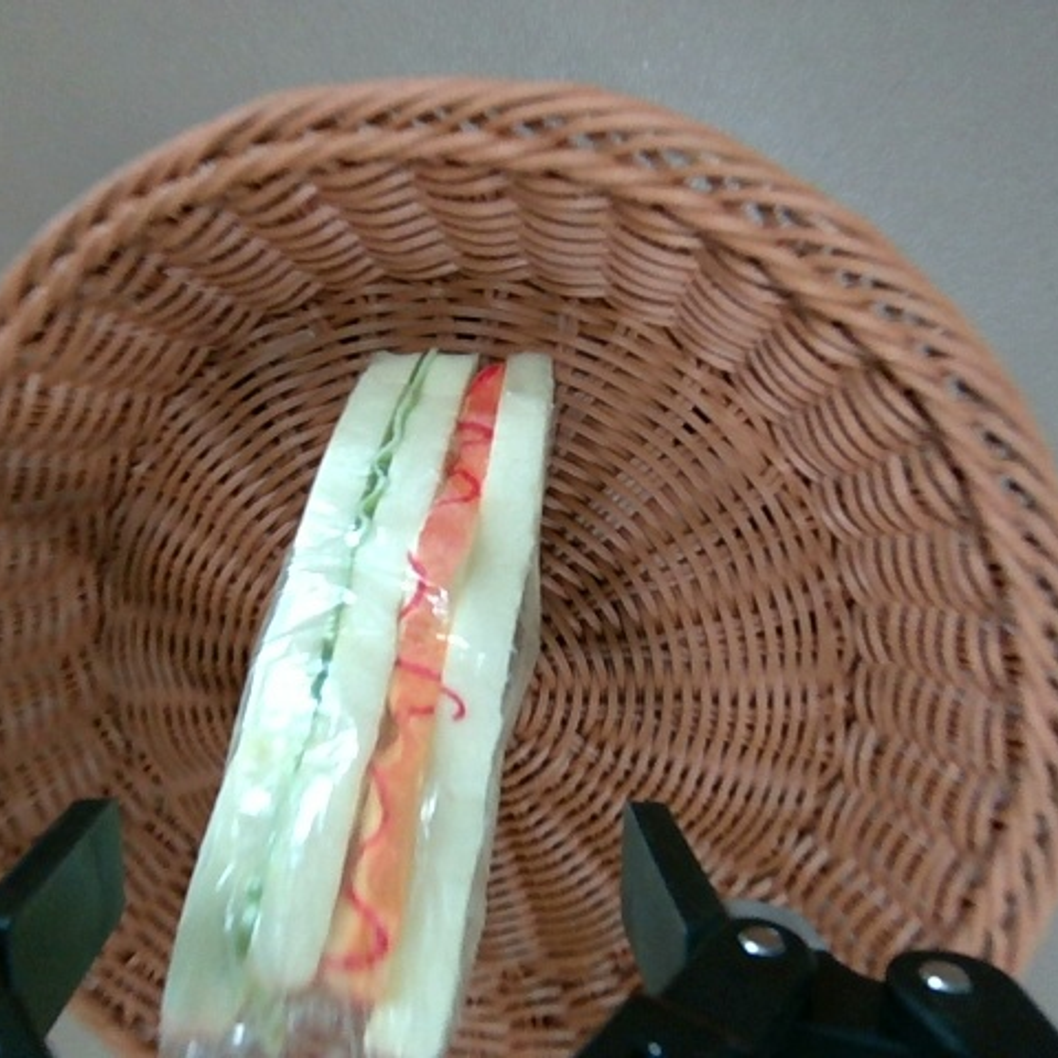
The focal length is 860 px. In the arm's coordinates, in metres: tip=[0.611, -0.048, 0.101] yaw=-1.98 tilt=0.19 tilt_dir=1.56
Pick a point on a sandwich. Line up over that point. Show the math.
Sandwich: at (393, 728)
Going straight down, the gripper lands at: (379, 814)
Offset right in the image ≈ 0.005 m
Offset up in the image ≈ 0.022 m
Image right, in the arm's axes = (cos(yaw), sin(yaw)) = (cos(-1.98), sin(-1.98)) = (-0.398, -0.917)
Image up, in the arm's axes = (-sin(yaw), cos(yaw)) = (0.917, -0.398)
Move = offset right * image right + offset up * image up = 0.005 * (-0.398, -0.917) + 0.022 * (0.917, -0.398) = (0.018, -0.013) m
Goal = tip + move = (0.611, -0.048) + (0.018, -0.013) = (0.629, -0.061) m
Distance to move = sqrt(0.018^2 + (-0.013)^2) = 0.022 m
Lined up before the move (within 0.02 m)? 0.022 >= 0.02, so no
